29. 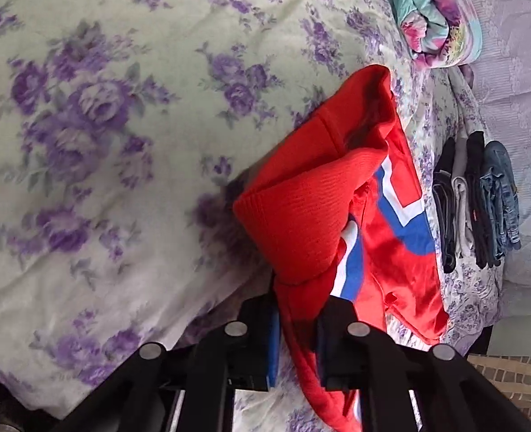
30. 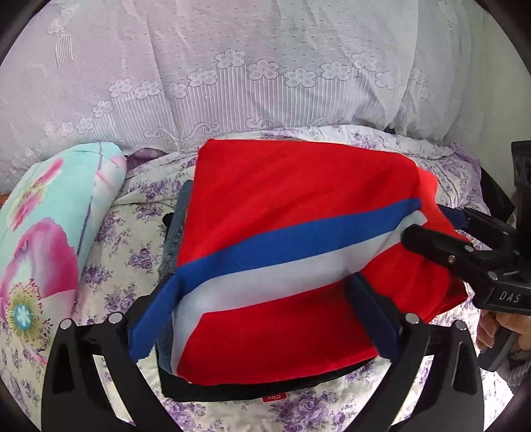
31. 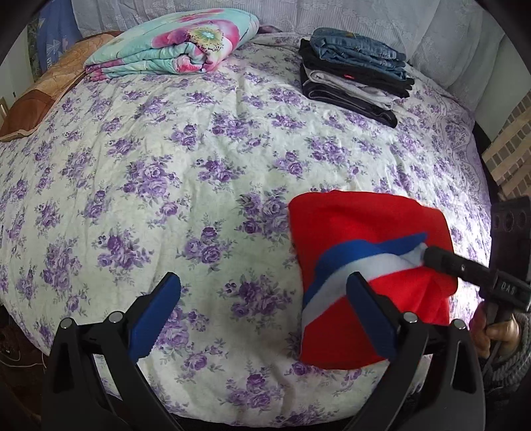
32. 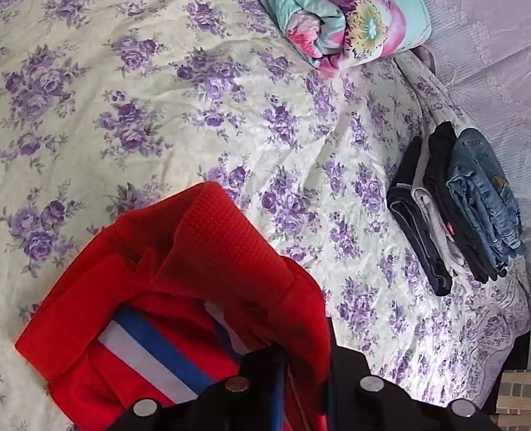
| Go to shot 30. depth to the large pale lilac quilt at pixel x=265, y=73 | 27.4 centimetres |
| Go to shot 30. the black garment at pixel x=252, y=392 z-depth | 11.6 centimetres |
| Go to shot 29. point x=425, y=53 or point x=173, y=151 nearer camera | Point x=173, y=151 |
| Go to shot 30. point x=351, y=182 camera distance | 12.4 centimetres |
